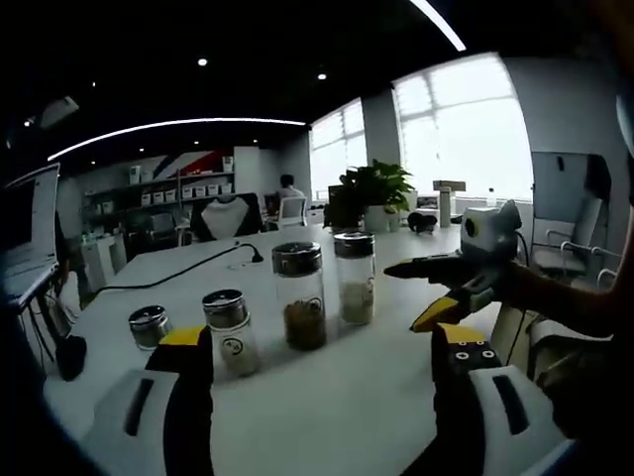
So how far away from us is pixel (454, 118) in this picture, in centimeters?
Around 184.8 centimeters.
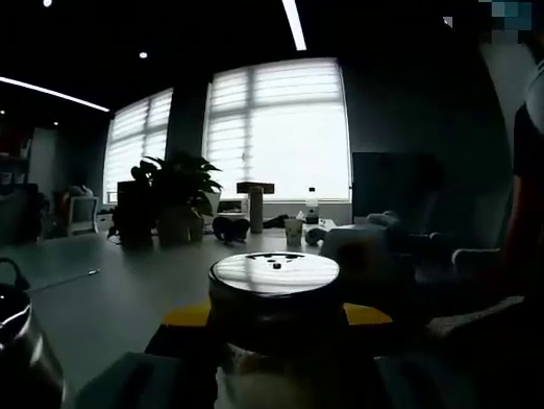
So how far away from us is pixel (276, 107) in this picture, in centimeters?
Around 244.2 centimeters.
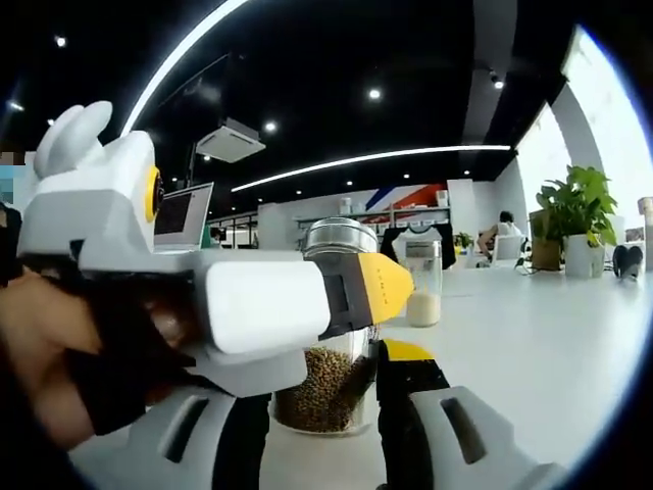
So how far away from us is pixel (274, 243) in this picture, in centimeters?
Around 578.7 centimeters.
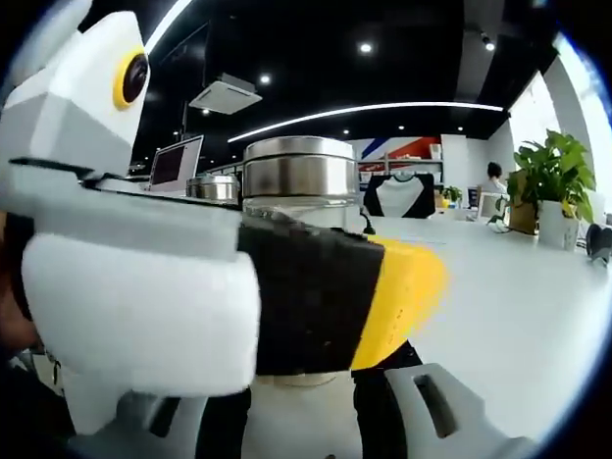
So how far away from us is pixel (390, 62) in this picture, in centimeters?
Around 213.9 centimeters.
